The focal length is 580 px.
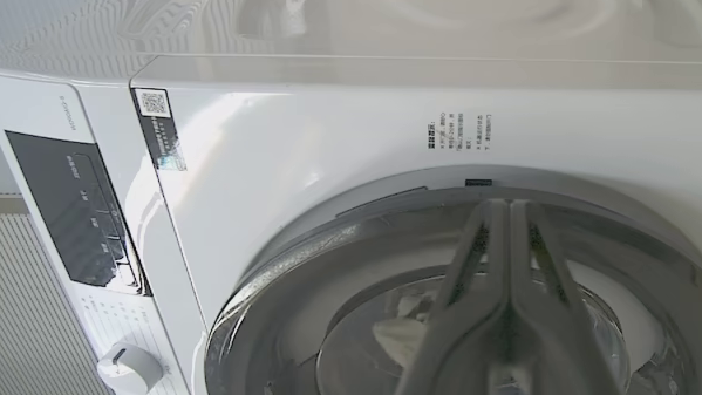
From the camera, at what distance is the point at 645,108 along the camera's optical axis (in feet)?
1.161

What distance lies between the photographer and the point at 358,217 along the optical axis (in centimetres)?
39.1

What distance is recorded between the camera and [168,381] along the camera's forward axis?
0.593 meters

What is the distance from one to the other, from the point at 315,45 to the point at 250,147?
0.293 ft

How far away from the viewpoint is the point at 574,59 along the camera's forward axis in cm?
38.1

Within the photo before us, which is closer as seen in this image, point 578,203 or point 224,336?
point 578,203

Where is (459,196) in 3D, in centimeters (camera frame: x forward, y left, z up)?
(37.6, -7.1, -0.1)

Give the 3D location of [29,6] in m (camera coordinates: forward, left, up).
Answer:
(1.335, 0.665, 0.406)

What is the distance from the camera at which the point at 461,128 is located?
381mm

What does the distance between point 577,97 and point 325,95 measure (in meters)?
0.167

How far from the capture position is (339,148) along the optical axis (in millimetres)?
400

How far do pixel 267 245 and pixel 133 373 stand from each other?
0.696 ft

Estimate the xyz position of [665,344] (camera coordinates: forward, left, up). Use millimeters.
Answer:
(454, -262, -128)

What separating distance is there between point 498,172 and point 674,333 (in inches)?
8.32

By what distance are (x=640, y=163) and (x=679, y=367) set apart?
207 mm

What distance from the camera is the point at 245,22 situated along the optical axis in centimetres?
46.8

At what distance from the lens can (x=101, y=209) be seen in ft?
1.565

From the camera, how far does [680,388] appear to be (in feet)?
1.594

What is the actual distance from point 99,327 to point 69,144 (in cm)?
19.8
